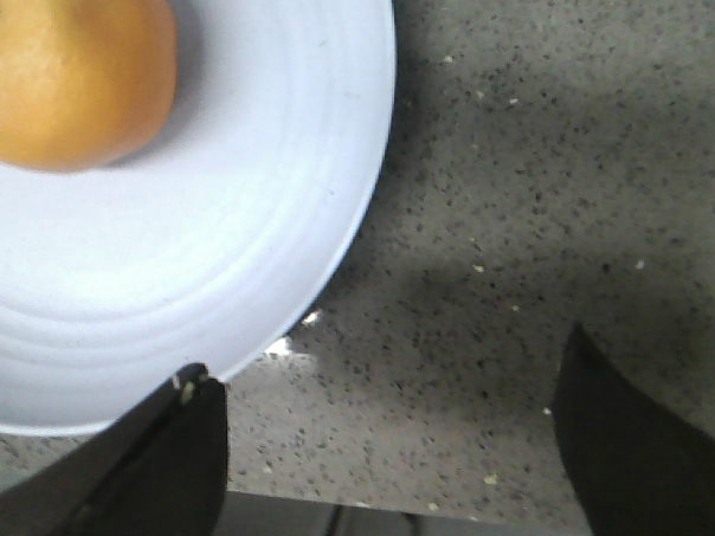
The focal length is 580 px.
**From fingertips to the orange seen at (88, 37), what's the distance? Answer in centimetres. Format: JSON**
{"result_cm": 12.4}

